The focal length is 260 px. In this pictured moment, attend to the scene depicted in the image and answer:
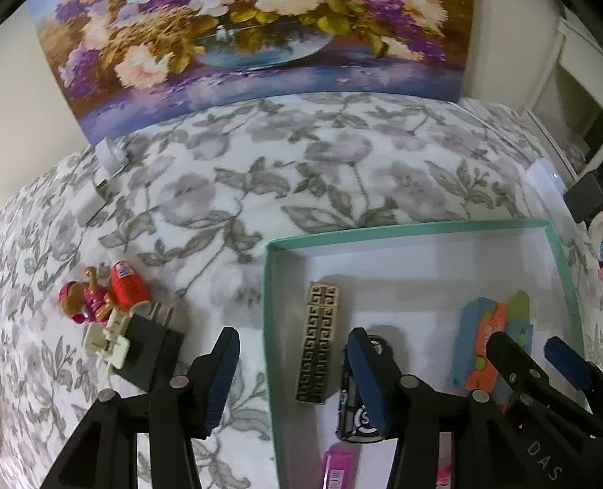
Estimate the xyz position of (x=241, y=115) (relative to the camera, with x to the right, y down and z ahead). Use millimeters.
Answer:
(-72, -162, 282)

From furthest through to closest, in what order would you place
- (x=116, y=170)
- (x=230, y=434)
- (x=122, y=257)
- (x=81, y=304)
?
(x=116, y=170) > (x=122, y=257) > (x=81, y=304) > (x=230, y=434)

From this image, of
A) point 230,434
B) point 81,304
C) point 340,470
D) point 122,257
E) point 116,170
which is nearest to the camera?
point 340,470

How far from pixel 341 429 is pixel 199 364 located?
0.336 ft

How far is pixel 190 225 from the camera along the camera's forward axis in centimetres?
21.1

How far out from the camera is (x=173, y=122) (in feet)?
0.964

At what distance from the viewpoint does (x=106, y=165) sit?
0.236 m

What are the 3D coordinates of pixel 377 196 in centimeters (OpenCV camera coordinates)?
(6.7, -4.4, 21.7)

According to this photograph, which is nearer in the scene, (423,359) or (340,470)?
(340,470)

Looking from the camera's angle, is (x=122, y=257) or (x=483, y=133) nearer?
(x=122, y=257)

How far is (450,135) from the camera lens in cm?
25.8

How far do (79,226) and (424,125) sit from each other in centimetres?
44.7

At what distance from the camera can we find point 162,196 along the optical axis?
9.14 inches

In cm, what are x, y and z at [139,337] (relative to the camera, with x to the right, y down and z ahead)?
(-11.5, 6.4, 14.5)

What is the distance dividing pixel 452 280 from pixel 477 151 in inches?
7.49

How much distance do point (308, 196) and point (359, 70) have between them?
0.208 meters

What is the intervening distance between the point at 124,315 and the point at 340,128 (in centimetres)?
27.4

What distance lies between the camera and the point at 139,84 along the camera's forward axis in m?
0.244

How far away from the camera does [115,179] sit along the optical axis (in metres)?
0.257

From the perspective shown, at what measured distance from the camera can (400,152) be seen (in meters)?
0.241

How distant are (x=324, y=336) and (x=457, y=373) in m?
0.098

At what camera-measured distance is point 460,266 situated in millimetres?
182

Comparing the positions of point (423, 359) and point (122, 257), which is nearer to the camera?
point (423, 359)
